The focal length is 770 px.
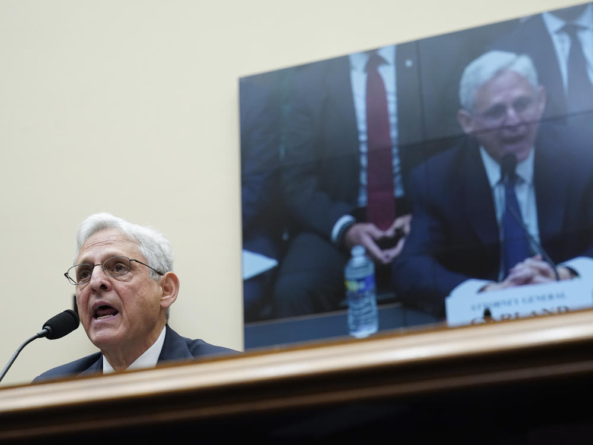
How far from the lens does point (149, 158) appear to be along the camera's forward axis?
12.3ft

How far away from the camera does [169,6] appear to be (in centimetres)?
397

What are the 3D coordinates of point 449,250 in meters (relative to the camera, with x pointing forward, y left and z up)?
(3.04, -0.61, -0.11)

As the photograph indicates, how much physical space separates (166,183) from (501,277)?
163cm

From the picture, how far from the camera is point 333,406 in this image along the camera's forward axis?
0.55 meters

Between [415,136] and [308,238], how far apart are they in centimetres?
62

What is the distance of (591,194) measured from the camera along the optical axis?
2908 mm

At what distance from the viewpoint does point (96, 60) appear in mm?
4039

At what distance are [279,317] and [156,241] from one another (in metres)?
0.75

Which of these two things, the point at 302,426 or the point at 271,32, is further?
the point at 271,32

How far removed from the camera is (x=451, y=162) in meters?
3.14

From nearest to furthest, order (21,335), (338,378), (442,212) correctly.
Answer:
(338,378), (442,212), (21,335)

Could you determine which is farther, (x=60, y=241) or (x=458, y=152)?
(x=60, y=241)

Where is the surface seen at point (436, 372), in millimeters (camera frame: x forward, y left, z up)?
(531, -97, -104)

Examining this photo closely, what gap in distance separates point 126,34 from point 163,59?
303mm

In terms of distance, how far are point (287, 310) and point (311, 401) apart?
267cm

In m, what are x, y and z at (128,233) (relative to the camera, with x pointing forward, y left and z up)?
(2.67, 0.59, -0.04)

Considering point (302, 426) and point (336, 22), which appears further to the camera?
point (336, 22)

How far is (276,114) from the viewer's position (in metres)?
3.51

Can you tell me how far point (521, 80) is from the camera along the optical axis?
3.08 metres

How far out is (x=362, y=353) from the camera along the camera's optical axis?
1.80 ft

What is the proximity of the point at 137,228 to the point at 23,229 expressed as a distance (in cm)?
143

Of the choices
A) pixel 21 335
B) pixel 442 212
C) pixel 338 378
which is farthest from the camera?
pixel 21 335
